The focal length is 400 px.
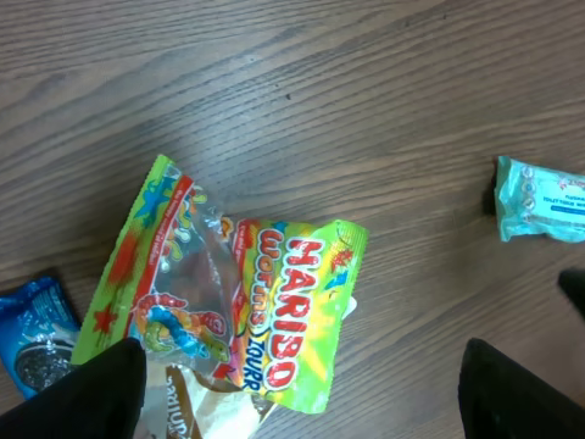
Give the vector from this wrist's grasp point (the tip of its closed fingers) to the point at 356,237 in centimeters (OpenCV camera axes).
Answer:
(4.3, -2.2, 17.5)

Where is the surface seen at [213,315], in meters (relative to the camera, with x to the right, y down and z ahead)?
(-0.054, 0.065, 0.271)

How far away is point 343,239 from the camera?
0.272m

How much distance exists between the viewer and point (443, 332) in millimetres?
405

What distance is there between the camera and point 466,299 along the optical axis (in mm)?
407

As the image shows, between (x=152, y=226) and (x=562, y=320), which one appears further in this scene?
(x=562, y=320)

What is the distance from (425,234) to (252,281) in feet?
0.644

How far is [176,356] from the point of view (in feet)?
0.899

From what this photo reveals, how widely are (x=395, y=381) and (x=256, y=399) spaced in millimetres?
164

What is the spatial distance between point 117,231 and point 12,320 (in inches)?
3.61

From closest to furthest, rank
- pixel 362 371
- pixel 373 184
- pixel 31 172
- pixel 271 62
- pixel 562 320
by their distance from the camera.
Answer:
1. pixel 31 172
2. pixel 271 62
3. pixel 373 184
4. pixel 362 371
5. pixel 562 320

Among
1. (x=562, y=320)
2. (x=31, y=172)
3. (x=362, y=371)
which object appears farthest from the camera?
(x=562, y=320)

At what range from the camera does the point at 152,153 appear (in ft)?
1.012

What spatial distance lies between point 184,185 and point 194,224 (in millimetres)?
28

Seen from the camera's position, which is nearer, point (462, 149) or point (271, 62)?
point (271, 62)

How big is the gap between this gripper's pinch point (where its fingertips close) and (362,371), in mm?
320

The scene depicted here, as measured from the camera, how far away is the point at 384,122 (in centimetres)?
35.6

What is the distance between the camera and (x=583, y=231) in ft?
1.264

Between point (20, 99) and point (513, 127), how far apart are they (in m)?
0.430

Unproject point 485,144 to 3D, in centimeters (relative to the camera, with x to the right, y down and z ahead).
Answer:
(19.1, -7.4, 38.7)

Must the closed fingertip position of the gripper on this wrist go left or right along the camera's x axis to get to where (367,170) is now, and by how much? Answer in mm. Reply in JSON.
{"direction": "right", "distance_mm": 68}

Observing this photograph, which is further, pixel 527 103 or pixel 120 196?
pixel 527 103

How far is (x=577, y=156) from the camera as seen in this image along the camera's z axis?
1.376 feet

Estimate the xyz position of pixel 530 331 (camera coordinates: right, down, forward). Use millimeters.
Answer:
(267, 125, 437)

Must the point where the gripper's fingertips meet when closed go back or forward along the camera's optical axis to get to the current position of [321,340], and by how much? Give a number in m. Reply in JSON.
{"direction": "forward", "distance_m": 0.189}

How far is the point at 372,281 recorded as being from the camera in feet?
1.229

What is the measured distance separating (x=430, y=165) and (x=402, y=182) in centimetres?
3.3
